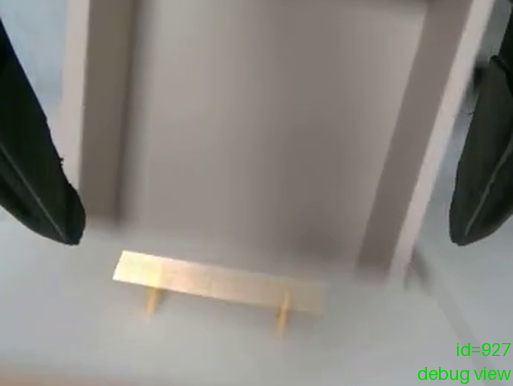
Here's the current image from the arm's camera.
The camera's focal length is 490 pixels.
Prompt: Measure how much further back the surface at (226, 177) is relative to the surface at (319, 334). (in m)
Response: 0.255

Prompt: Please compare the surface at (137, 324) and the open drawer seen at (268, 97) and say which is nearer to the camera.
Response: surface at (137, 324)

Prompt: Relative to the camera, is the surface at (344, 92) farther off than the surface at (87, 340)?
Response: yes

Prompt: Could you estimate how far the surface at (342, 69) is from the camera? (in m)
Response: 0.564

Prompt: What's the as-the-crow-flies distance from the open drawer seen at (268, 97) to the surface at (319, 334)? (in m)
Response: 0.335

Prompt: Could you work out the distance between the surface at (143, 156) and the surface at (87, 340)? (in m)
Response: 0.326

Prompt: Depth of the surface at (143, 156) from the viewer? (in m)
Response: 0.567

